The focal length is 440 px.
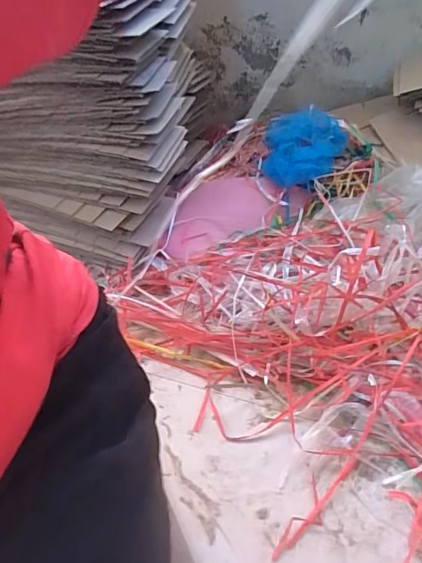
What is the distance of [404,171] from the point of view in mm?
907

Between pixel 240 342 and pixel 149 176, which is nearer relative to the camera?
pixel 240 342

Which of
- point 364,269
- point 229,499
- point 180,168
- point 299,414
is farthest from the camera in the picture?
point 180,168

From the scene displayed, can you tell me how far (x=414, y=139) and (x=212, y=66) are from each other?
0.580 meters

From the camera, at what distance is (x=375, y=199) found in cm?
94.3

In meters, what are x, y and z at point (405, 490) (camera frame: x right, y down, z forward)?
(0.286, 0.307, 0.644)

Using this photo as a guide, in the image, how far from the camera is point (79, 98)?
86.1 cm

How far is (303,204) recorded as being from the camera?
1.010 metres

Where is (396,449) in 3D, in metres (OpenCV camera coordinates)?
(0.288, 0.262, 0.684)

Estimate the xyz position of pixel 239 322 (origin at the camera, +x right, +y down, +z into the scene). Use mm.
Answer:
(54, 78, 835)

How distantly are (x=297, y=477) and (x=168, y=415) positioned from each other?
0.247 meters

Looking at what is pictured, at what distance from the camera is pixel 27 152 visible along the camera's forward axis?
0.954 meters

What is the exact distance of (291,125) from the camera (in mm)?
1068

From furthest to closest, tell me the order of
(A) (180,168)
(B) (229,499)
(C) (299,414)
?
1. (A) (180,168)
2. (C) (299,414)
3. (B) (229,499)

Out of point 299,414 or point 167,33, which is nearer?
point 299,414

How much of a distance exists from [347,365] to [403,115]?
66.8 cm

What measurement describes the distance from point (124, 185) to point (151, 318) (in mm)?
291

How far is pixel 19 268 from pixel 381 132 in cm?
103.0

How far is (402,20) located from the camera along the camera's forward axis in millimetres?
1024

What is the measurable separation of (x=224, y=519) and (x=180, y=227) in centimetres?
60.3

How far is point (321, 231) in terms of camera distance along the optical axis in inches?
36.28

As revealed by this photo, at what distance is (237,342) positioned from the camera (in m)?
0.827

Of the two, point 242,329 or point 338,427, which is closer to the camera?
point 338,427
